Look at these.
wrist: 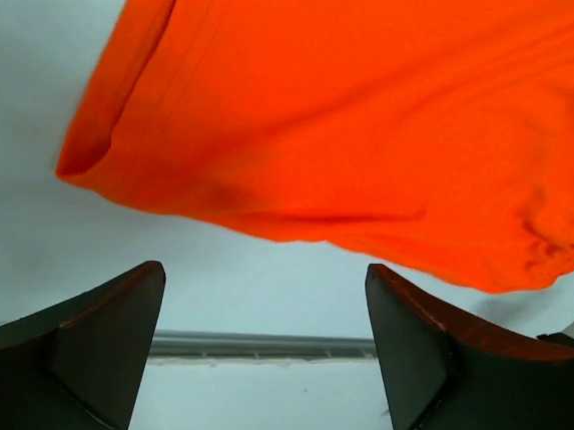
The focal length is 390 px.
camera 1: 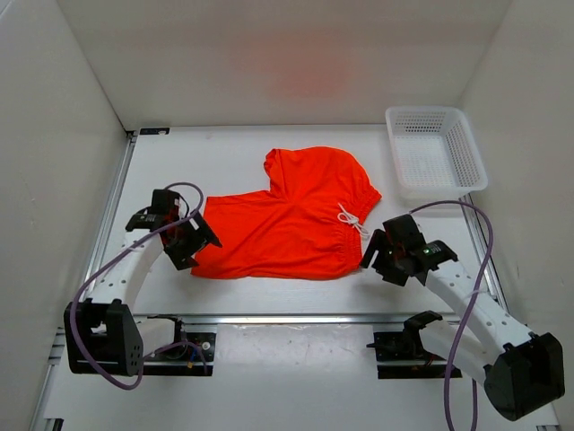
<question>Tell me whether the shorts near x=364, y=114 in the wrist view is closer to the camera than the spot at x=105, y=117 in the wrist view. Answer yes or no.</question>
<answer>No.</answer>
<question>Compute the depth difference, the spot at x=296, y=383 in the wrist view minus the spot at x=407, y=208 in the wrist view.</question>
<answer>4 inches.</answer>
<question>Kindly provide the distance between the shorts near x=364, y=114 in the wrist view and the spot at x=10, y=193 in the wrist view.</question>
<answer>7 inches.</answer>
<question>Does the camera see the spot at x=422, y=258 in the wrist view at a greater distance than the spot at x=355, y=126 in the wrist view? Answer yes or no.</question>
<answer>Yes.</answer>
